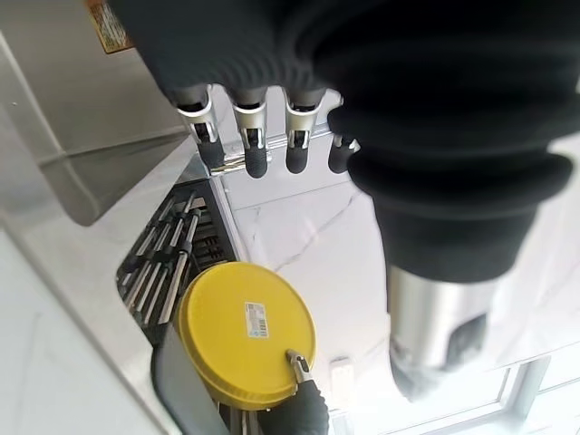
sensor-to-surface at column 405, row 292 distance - 0.066 m
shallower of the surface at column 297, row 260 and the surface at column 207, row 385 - the surface at column 207, row 385
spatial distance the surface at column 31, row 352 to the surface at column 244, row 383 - 0.271 m
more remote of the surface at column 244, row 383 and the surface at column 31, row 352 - the surface at column 244, row 383
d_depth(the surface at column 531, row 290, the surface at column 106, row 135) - 0.444 m
